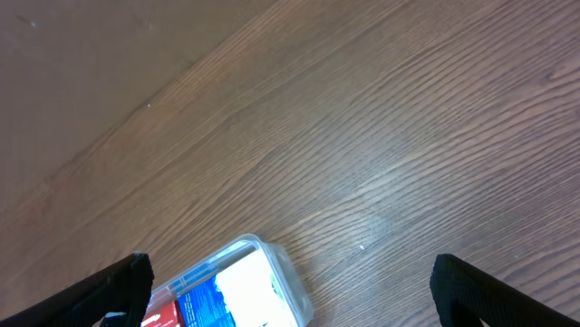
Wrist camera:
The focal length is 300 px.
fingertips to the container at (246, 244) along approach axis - 9.1 inches
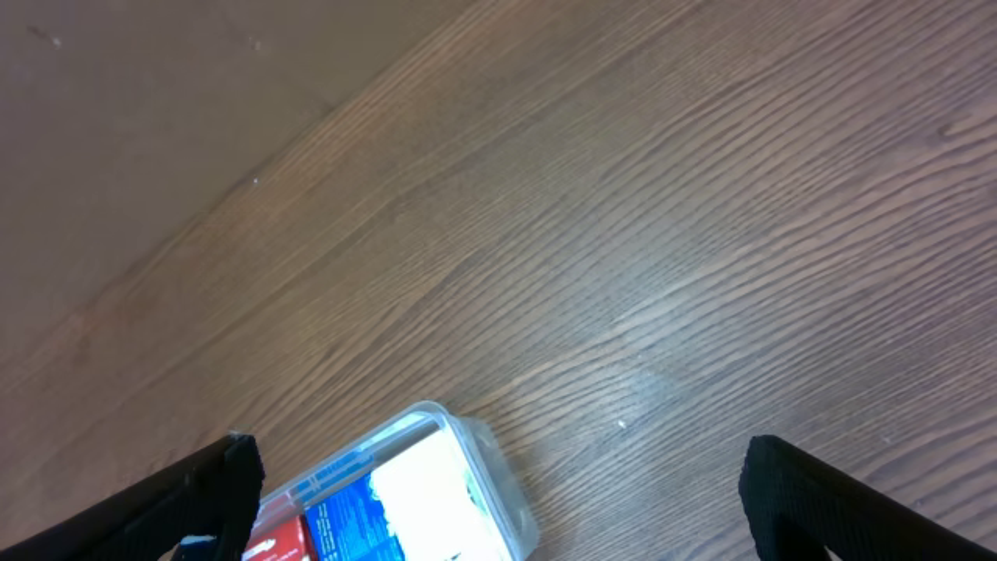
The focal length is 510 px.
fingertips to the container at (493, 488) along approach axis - 8.3 inches
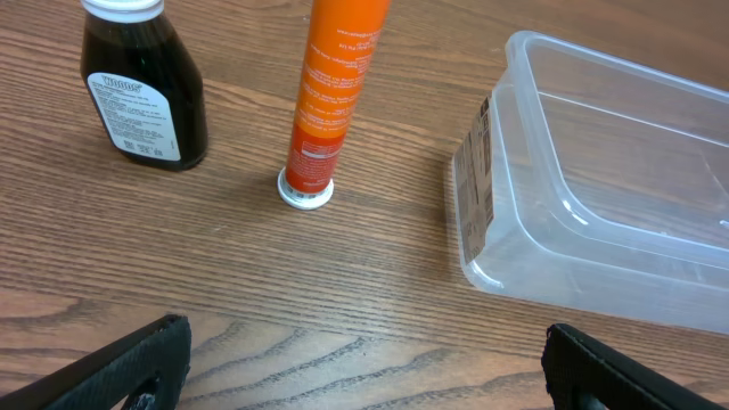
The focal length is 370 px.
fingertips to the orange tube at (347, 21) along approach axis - 2.9 inches
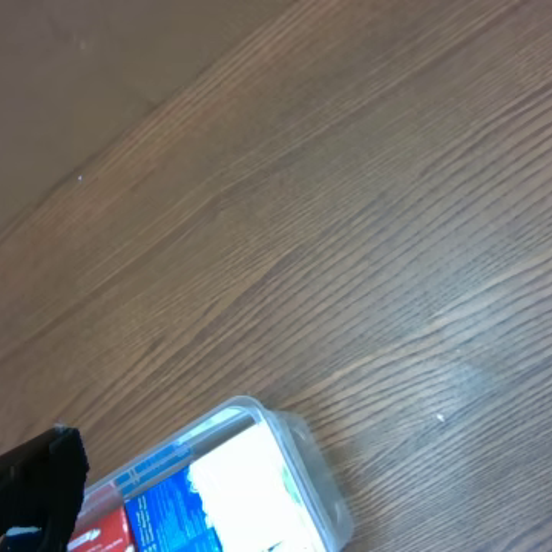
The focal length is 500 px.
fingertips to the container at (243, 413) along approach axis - 9.1 inches
